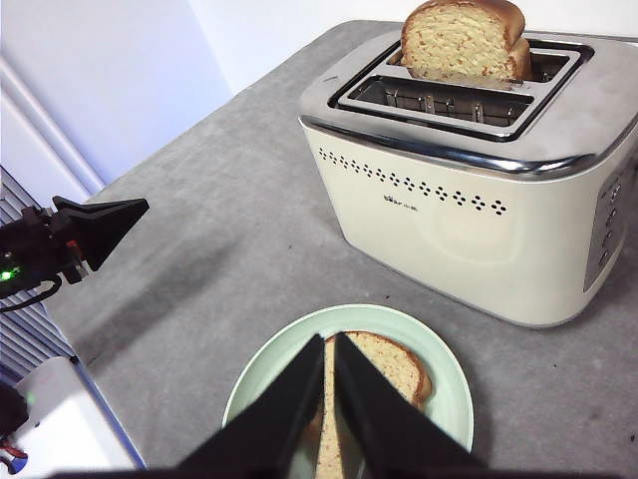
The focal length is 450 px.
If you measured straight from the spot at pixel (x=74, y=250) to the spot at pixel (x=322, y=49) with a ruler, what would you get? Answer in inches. 26.4
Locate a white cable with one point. no white cable in view
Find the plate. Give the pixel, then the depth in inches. (x=267, y=368), 16.8 in
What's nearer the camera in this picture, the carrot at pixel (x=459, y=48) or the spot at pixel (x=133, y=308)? carrot not visible
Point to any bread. (x=388, y=364)
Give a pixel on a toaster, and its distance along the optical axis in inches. (x=469, y=210), 11.8 in
